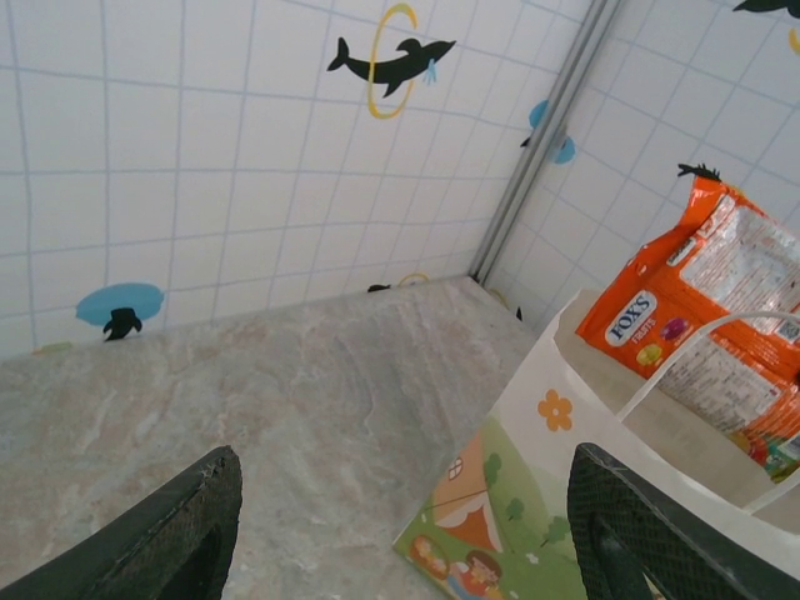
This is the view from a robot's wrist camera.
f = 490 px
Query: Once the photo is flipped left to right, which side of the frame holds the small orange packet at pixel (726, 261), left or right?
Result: left
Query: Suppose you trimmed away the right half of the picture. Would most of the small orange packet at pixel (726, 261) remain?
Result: no
